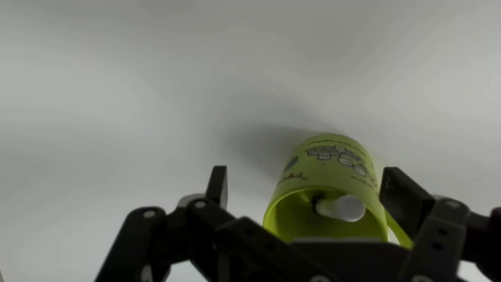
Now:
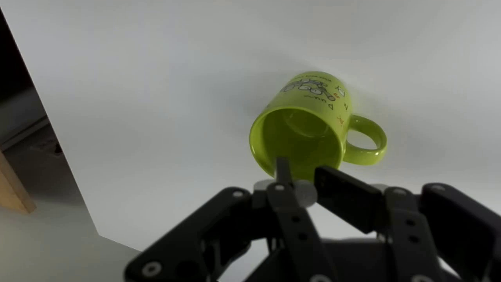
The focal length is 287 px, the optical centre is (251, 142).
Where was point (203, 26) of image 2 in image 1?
[148, 145]
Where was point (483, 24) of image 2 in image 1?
hidden
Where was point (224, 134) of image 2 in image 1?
hidden
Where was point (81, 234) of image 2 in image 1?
out of view
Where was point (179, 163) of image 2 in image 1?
hidden
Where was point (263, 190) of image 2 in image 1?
on the gripper
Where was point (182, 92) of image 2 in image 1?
[123, 195]
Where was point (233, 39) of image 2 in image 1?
[177, 161]
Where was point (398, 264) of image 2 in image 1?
on the gripper
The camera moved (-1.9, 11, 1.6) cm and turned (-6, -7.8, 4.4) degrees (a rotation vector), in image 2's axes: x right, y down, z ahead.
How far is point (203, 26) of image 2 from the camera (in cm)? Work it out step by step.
Same point in image 1: (148, 145)
Lens distortion: small
Corrected for the turn = (148, 145) rotated by (6, 7.8, -4.4) degrees = (189, 121)
Parallax in y = 121 - 26 = 95 px
Pixels from centre = 121 - 142 = -21 px
Depth = (focal length * move down - pixels from centre * move ahead) / parallax = (287 * 11 - (-21) * 1.6) / 95 = (3157 - (-33.6)) / 95 = 3190.6 / 95 = 33.6 cm
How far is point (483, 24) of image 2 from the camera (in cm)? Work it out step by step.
Same point in image 1: hidden, so can't triangulate
Depth ~ 24.3 cm
